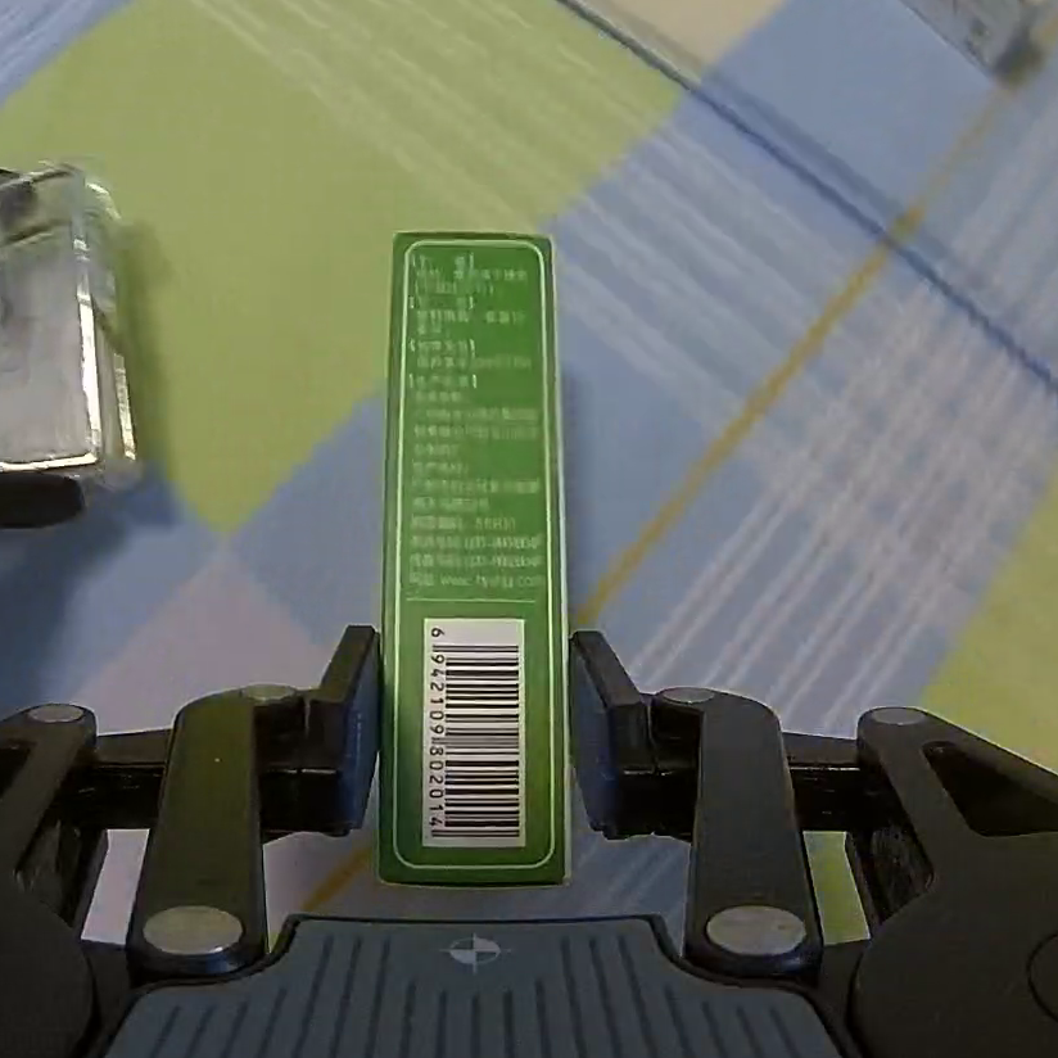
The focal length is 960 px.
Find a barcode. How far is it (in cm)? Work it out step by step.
Position in the image: (475, 732)
Edges: (425, 732), (524, 732)
Size in pixels = 524 − 425 = 99 px
True size ≈ 1.2 cm
Distance = focal length × true size ÷ size in pixels = 960 × 1.2 ÷ 99 = 11.6 cm
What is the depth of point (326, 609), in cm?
20.7
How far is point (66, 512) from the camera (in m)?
0.185
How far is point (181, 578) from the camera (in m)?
0.208
